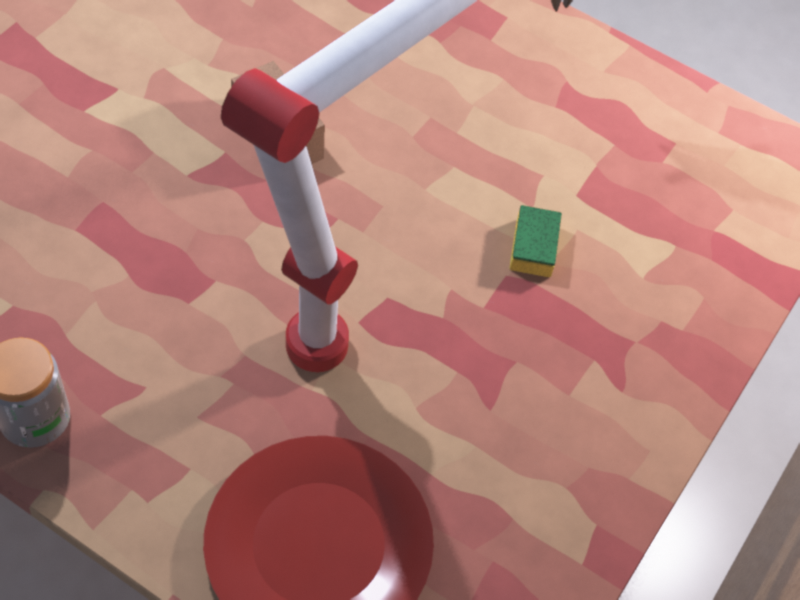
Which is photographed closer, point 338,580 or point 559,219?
point 338,580

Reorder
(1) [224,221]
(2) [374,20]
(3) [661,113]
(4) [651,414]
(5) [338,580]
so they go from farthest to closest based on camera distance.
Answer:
(3) [661,113] > (1) [224,221] > (4) [651,414] > (5) [338,580] > (2) [374,20]

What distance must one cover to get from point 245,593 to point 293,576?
0.190 ft

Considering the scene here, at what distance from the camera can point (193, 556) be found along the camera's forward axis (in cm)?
146.1

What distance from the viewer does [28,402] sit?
1430mm

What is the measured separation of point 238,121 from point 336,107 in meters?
0.714

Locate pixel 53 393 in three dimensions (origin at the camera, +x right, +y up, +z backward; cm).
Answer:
(-39.1, -10.5, -145.3)

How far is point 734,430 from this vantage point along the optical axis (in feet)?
7.971

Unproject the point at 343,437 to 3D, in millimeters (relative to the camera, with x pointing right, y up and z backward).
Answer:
(-68, -166, -1556)

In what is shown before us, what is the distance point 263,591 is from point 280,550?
2.07 inches

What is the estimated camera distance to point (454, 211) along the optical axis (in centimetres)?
175.3

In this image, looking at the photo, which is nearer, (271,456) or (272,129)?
(272,129)

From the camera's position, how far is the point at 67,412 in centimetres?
152.1

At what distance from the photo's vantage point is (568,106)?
187.1 cm

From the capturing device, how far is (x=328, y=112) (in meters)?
1.831

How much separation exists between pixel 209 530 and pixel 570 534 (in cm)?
41.9

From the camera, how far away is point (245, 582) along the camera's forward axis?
1438 mm
